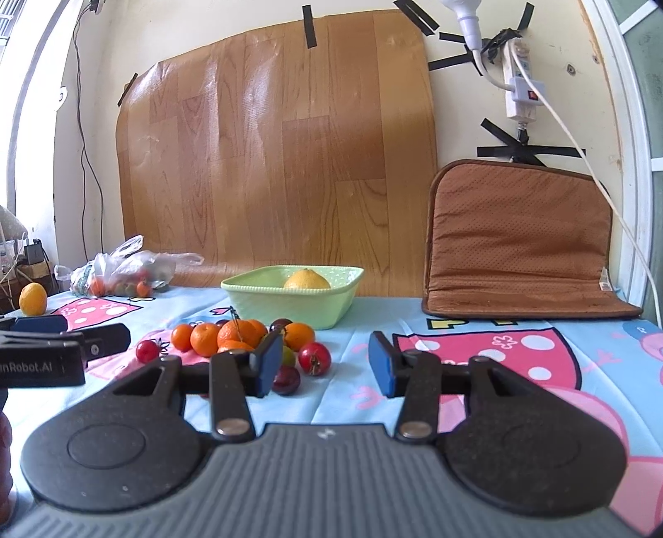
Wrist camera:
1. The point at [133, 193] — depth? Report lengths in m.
0.67
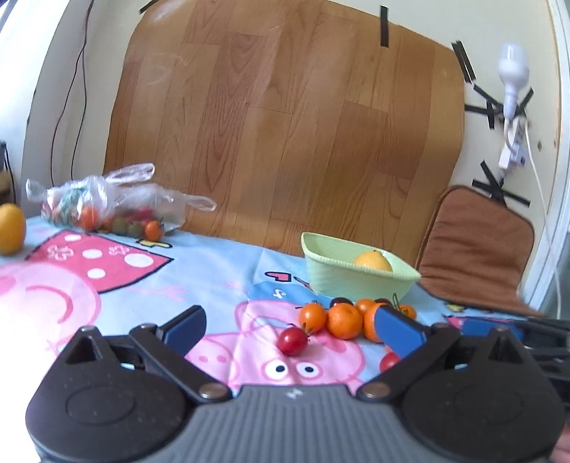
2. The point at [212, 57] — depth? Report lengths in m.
0.47
